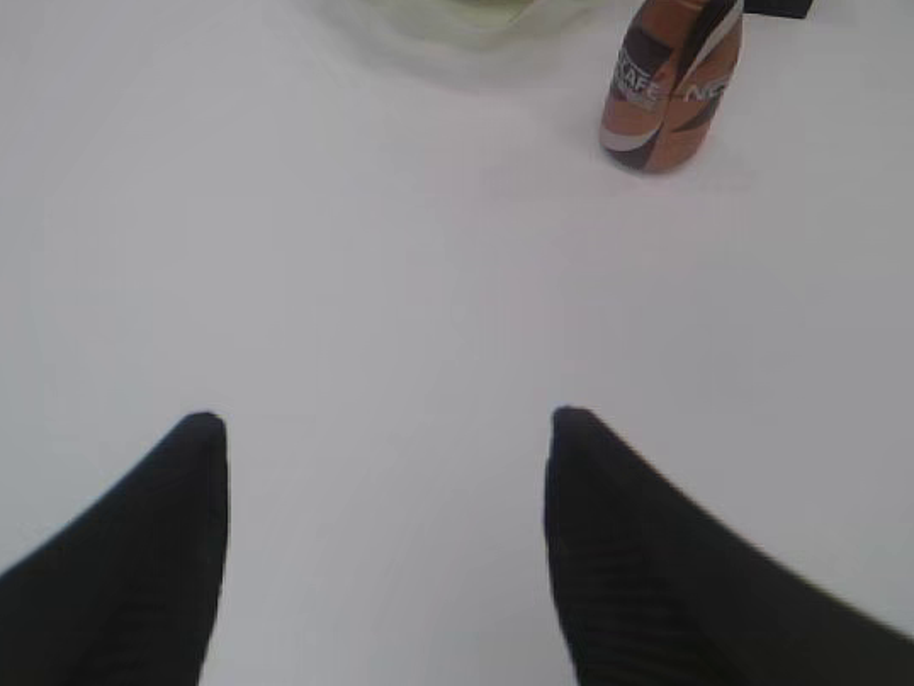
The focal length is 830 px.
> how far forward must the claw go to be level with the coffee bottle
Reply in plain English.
The coffee bottle is 32.1 centimetres ahead.
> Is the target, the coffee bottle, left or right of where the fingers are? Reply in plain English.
Right.
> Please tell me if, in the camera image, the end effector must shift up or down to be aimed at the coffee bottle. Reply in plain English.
Nudge it up.
